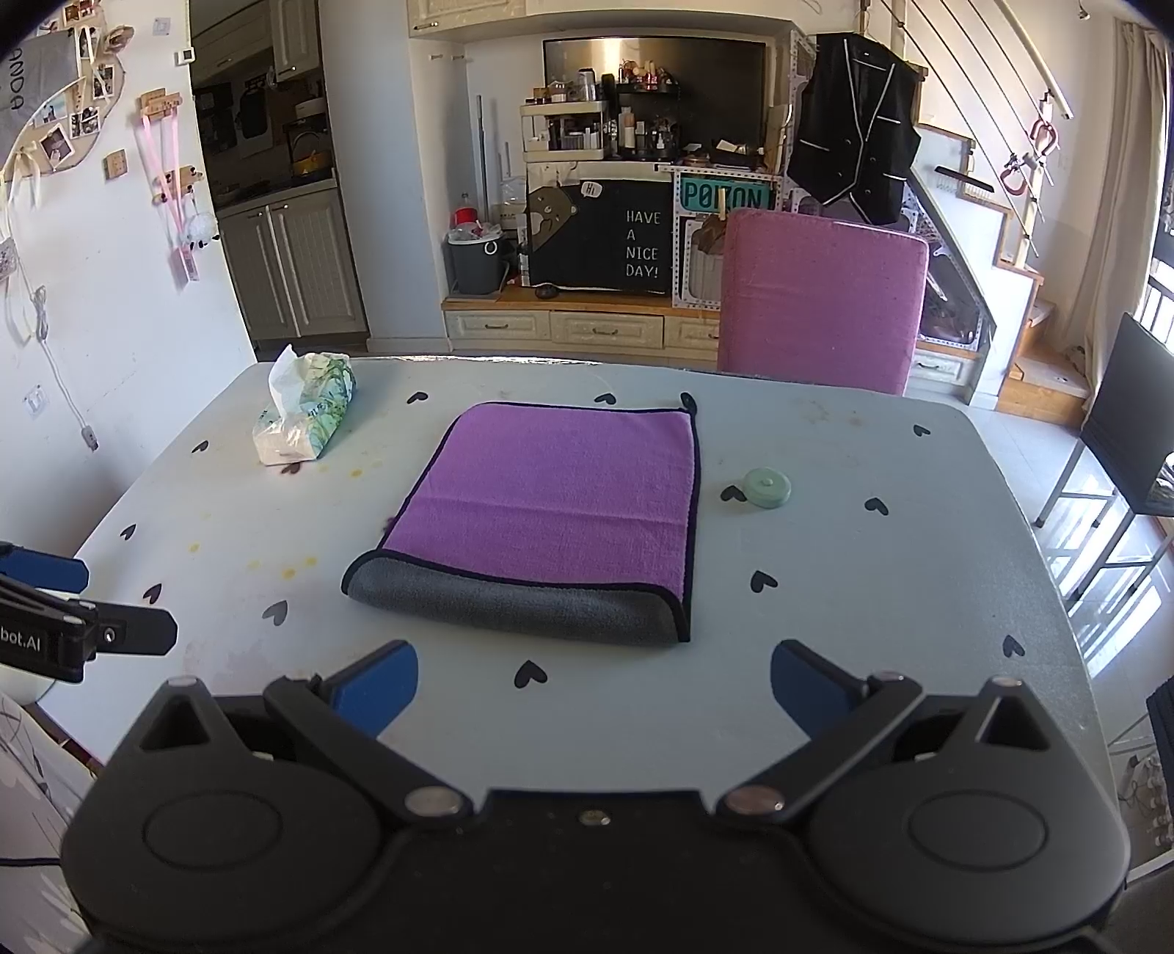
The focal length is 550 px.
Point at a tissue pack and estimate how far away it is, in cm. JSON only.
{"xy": [312, 389], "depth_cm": 61.6}
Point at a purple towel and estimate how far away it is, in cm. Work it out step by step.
Position in the image: (552, 521)
Endpoints: (401, 508), (693, 528)
Apparent size = √((693 − 401)² + (528 − 508)²) = 293 px
Actual size ≈ 29.1 cm
Depth = focal length × actual size / apparent size = 550 × 29.1 / 293 = 54.6 cm
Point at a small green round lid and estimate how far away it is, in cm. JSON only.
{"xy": [768, 488], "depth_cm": 53.0}
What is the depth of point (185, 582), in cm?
46.1
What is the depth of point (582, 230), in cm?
200.4
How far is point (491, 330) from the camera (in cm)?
228.8
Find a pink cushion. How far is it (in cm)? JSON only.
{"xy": [821, 299], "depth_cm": 169.9}
